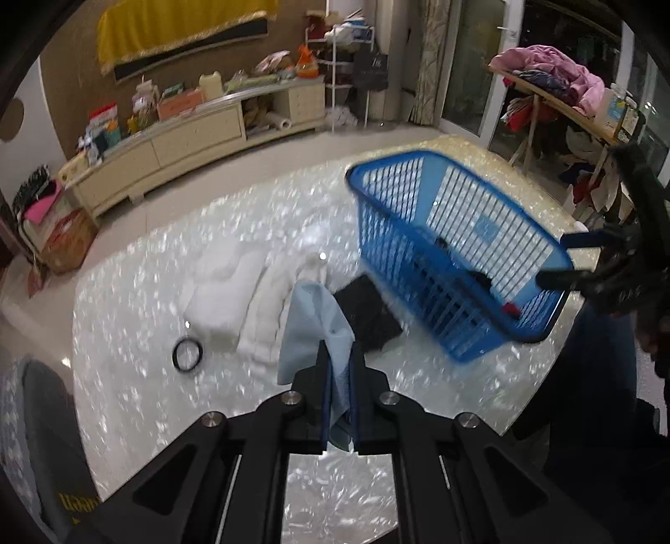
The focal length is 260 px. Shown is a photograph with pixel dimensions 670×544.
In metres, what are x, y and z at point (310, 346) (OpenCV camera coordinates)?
(-0.014, 0.034, 0.126)

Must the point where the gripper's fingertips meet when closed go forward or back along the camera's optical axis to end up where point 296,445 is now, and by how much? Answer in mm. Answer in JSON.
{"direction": "back", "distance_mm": 71}

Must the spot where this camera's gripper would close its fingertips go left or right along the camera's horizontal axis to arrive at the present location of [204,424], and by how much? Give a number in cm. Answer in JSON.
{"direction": "left", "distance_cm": 3.7}

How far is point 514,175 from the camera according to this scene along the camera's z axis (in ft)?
1.93

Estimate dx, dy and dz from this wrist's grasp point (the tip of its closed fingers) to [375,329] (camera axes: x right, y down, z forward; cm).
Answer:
(4.4, 2.4, 16.6)

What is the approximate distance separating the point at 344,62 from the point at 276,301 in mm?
1711

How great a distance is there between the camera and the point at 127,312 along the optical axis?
11.94 inches

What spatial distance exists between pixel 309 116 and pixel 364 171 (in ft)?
5.28

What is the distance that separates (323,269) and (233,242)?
0.429 feet

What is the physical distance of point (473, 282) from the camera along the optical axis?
0.19m

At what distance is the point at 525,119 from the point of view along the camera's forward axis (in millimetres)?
644

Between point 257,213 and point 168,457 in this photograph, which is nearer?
point 168,457

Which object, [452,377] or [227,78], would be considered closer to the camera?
[452,377]

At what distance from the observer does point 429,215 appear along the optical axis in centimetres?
39.4

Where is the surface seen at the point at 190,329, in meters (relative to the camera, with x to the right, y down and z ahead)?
(-0.199, 0.067, 0.298)

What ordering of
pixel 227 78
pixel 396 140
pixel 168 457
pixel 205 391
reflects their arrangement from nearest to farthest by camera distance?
pixel 168 457, pixel 205 391, pixel 227 78, pixel 396 140

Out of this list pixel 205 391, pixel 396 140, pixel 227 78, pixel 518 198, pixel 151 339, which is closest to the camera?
pixel 205 391

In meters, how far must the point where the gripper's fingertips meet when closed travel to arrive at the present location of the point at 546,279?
0.17

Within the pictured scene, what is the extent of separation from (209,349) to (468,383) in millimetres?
324

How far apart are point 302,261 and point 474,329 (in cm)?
22.4

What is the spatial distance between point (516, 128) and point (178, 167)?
1745 mm

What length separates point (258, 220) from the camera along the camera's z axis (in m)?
0.42

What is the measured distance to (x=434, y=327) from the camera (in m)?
0.28

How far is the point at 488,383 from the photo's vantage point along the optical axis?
0.27 metres

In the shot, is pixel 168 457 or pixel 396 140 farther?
pixel 396 140

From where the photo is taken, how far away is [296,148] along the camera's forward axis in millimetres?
1467

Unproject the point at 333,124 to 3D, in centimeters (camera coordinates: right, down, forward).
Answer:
(-4.3, -112.9, 162.0)
